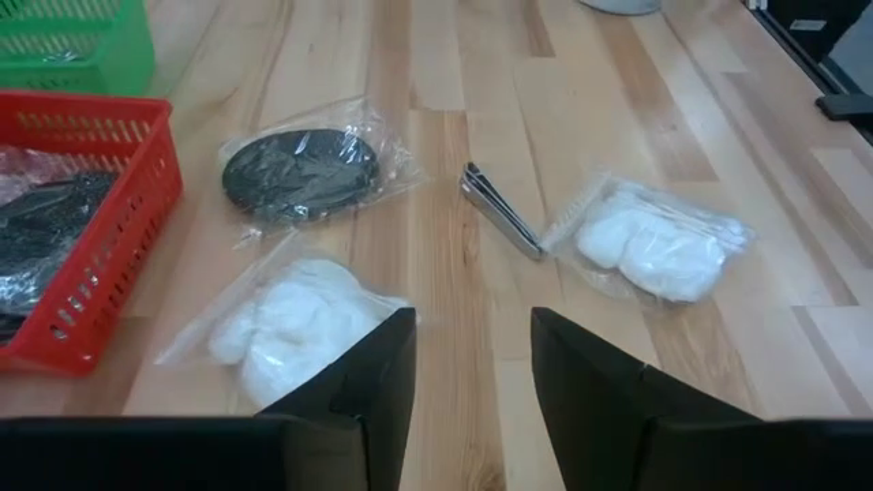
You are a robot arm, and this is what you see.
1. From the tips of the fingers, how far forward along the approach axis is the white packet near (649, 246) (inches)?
5.5 in
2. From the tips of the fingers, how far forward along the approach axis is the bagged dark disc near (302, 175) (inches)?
7.4 in
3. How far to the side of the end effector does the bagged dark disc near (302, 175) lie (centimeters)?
10.0 cm to the left
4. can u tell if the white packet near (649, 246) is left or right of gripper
right
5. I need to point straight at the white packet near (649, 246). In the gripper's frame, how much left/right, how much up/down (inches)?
4.3 in to the right, then 1.1 in down
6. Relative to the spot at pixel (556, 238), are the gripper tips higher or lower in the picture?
lower
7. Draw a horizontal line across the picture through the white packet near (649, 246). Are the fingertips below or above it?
below
